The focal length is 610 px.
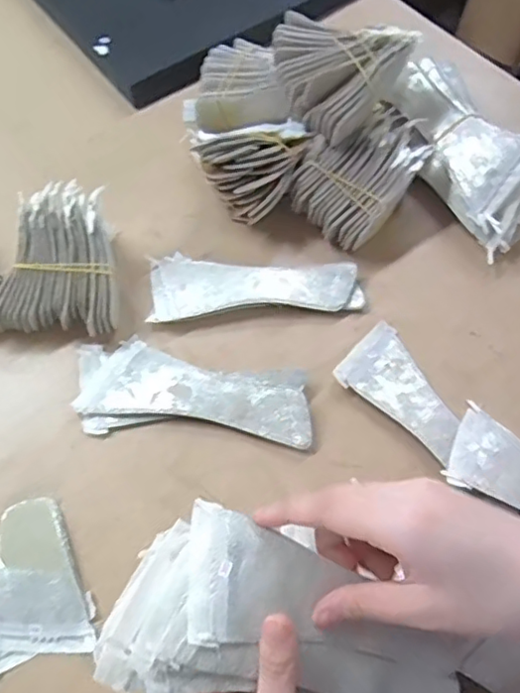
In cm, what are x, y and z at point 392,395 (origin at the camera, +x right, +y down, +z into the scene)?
(9.6, 3.5, 44.2)

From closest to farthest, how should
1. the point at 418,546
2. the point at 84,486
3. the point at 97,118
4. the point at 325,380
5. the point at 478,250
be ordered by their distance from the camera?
the point at 418,546
the point at 84,486
the point at 325,380
the point at 478,250
the point at 97,118

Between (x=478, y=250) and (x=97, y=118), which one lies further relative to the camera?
(x=97, y=118)

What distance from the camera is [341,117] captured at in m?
0.48

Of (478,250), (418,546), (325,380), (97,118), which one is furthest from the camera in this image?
(97,118)

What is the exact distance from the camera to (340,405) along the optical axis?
0.44 m

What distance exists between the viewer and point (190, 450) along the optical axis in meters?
0.42

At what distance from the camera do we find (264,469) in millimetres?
418

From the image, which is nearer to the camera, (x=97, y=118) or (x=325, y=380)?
(x=325, y=380)

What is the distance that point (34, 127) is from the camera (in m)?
0.58

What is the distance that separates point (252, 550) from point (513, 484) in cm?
19.7

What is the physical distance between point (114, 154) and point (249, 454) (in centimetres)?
31.5

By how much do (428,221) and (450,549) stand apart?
0.33 metres

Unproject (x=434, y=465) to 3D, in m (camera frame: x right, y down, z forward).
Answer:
(0.119, 0.081, 0.416)

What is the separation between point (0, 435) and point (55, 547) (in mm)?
92

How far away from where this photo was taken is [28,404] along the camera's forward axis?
435 millimetres

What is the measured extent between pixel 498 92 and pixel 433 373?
0.31 m

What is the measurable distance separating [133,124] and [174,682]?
0.48 metres

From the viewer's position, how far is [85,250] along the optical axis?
0.45m

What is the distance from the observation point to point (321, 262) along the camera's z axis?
50.7 cm

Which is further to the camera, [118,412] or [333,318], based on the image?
[333,318]

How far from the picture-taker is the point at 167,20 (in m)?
0.62

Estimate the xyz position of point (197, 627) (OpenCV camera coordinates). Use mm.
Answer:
(-30, 134, 290)
